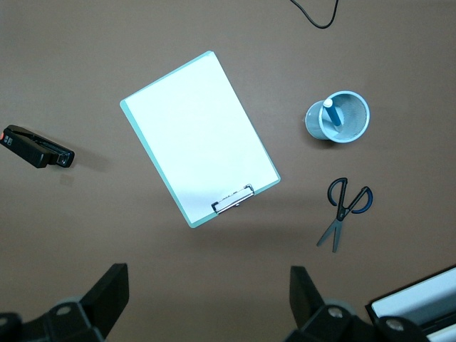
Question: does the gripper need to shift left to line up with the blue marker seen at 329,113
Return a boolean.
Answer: false

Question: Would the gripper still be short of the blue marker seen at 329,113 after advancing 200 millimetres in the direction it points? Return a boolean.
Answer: true

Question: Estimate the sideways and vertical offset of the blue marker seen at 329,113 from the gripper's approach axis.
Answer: right 191 millimetres, then up 125 millimetres

